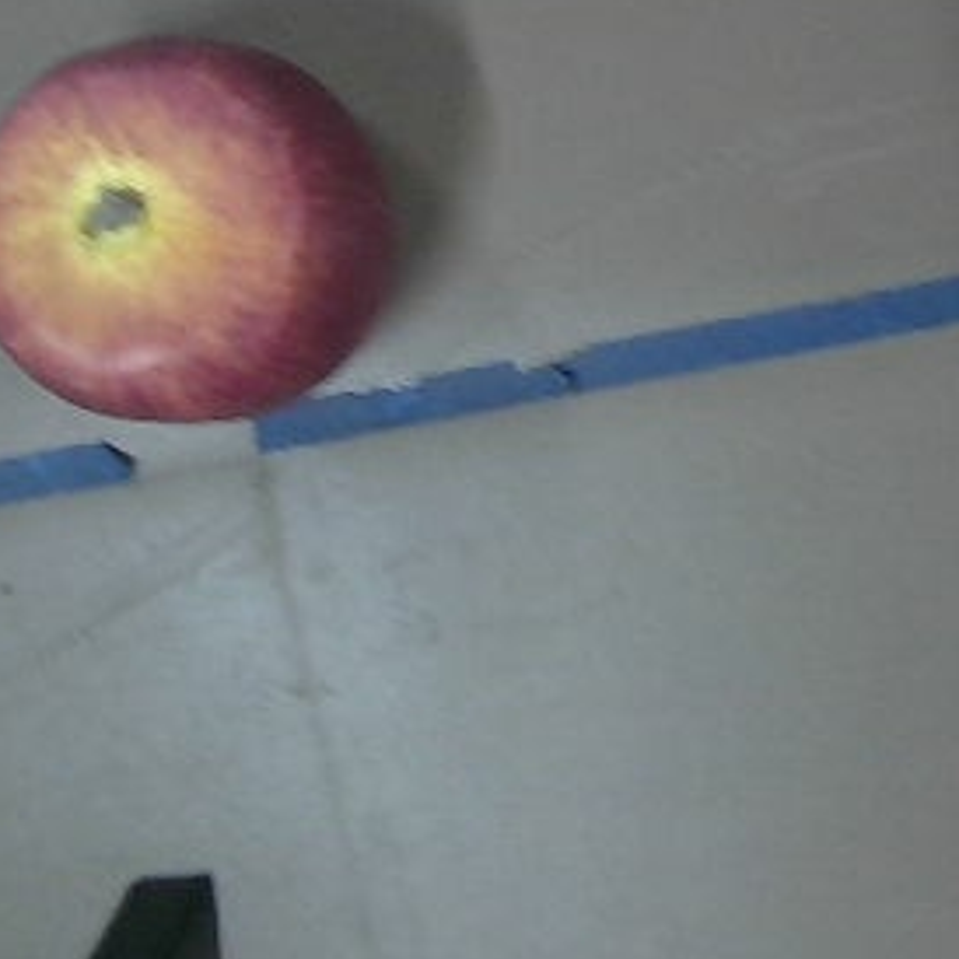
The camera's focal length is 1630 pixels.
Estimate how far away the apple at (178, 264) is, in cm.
29.4
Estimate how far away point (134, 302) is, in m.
0.29
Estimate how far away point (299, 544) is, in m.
0.36
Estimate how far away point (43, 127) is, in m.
0.29
